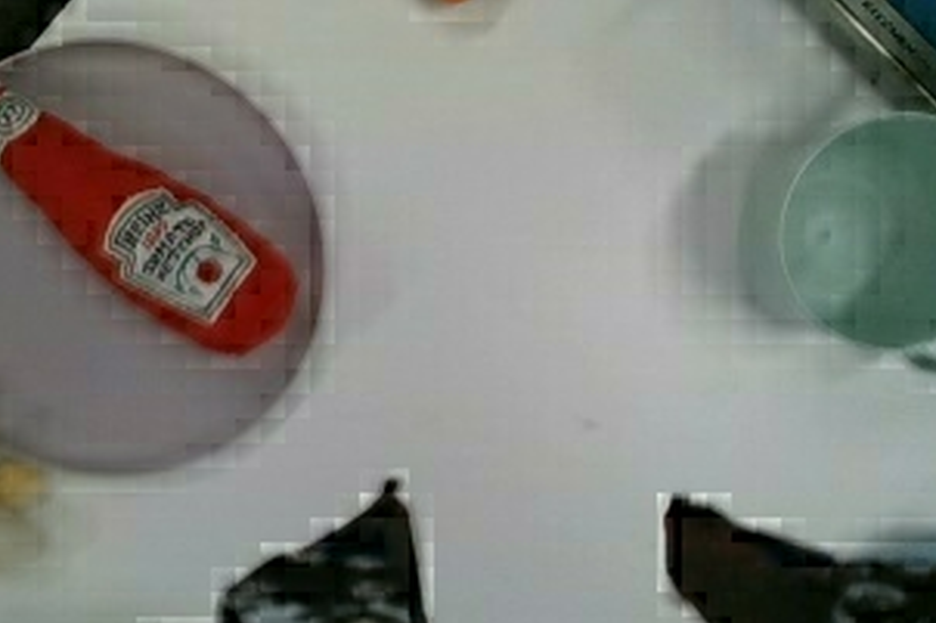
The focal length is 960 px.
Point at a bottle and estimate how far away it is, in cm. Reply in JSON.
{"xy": [131, 243], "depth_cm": 48.2}
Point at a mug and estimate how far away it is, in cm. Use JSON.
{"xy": [894, 230], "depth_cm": 52.5}
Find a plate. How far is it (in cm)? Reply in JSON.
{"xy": [48, 382], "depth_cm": 52.9}
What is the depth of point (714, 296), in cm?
55.3
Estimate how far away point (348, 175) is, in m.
0.545
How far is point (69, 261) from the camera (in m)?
0.529
